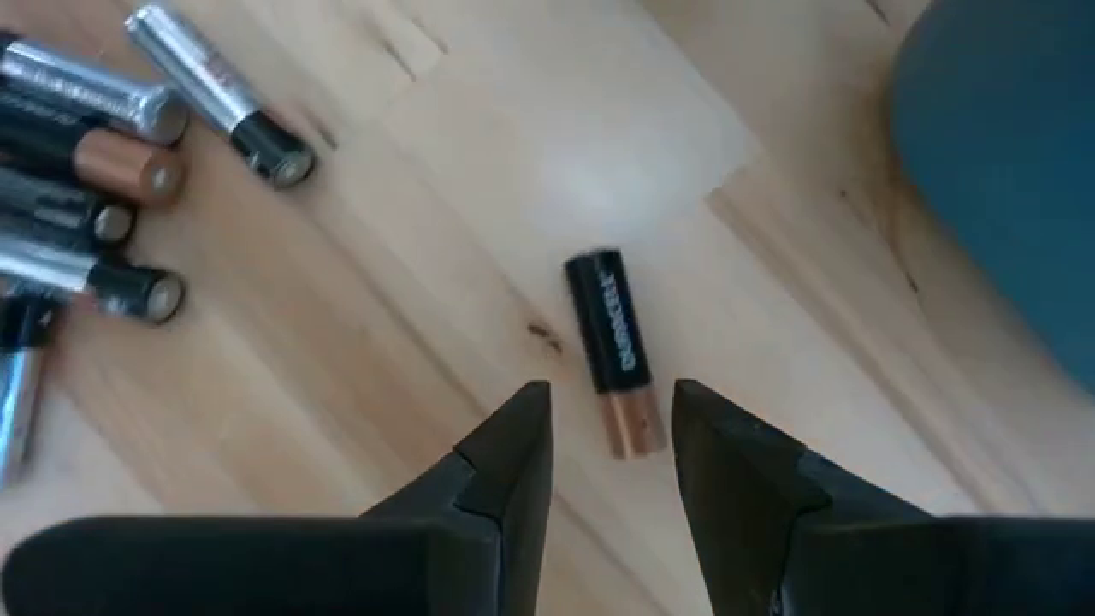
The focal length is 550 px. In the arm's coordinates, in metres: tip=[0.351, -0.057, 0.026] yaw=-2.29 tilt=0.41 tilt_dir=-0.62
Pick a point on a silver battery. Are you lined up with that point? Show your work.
Silver battery: pixel (183, 57)
Going straight down, the gripper lands at: (604, 399)
Error right in the picture ≈ -0.098 m
Error up in the picture ≈ 0.078 m
Picture right, in the arm's axes = (cos(yaw), sin(yaw)) = (cos(-2.29), sin(-2.29)) = (-0.659, -0.752)
Picture up, in the arm's axes = (-sin(yaw), cos(yaw)) = (0.752, -0.659)
Move = error right × picture right + error up × picture up = -0.098 × (-0.659, -0.752) + 0.078 × (0.752, -0.659) = (0.123, 0.022) m
New position = tip + move = (0.351, -0.057) + (0.123, 0.022) = (0.474, -0.035) m
Length of the move = √(0.123² + 0.022²) = 0.125 m
Lined up (within 0.02 m)? 0.125 ≥ 0.02, so no
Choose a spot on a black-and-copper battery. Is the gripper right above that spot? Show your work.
Black-and-copper battery: pixel (599, 288)
Going straight down, the gripper lands at: (604, 399)
Error right in the picture ≈ -0.001 m
Error up in the picture ≈ 0.024 m
Picture right, in the arm's axes = (cos(yaw), sin(yaw)) = (cos(-2.29), sin(-2.29)) = (-0.659, -0.752)
Picture up, in the arm's axes = (-sin(yaw), cos(yaw)) = (0.752, -0.659)
Move = error right × picture right + error up × picture up = -0.001 × (-0.659, -0.752) + 0.024 × (0.752, -0.659) = (0.019, -0.015) m
New position = tip + move = (0.351, -0.057) + (0.019, -0.015) = (0.370, -0.072) m
Length of the move = √(0.019² + (-0.015)²) = 0.024 m
Lined up (within 0.02 m)? 0.024 ≥ 0.02, so no
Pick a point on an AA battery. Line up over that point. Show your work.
AA battery: pixel (89, 214)
Going straight down, the gripper lands at: (604, 399)
Error right in the picture ≈ -0.120 m
Error up in the picture ≈ 0.041 m
Picture right, in the arm's axes = (cos(yaw), sin(yaw)) = (cos(-2.29), sin(-2.29)) = (-0.659, -0.752)
Picture up, in the arm's axes = (-sin(yaw), cos(yaw)) = (0.752, -0.659)
Move = error right × picture right + error up × picture up = -0.120 × (-0.659, -0.752) + 0.041 × (0.752, -0.659) = (0.110, 0.063) m
New position = tip + move = (0.351, -0.057) + (0.110, 0.063) = (0.461, 0.006) m
Length of the move = √(0.110² + 0.063²) = 0.127 m
Lined up to begin with (within 0.02 m)? 0.127 ≥ 0.02, so no
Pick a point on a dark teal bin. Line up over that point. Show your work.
Dark teal bin: pixel (994, 77)
Going straight down, the gripper lands at: (604, 399)
Error right in the picture ≈ 0.061 m
Error up in the picture ≈ 0.055 m
Picture right, in the arm's axes = (cos(yaw), sin(yaw)) = (cos(-2.29), sin(-2.29)) = (-0.659, -0.752)
Picture up, in the arm's axes = (-sin(yaw), cos(yaw)) = (0.752, -0.659)
Move = error right × picture right + error up × picture up = 0.061 × (-0.659, -0.752) + 0.055 × (0.752, -0.659) = (0.001, -0.082) m
New position = tip + move = (0.351, -0.057) + (0.001, -0.082) = (0.352, -0.139) m
Length of the move = √(0.001² + (-0.082)²) = 0.082 m
Lined up to begin with (within 0.02 m)? 0.082 ≥ 0.02, so no
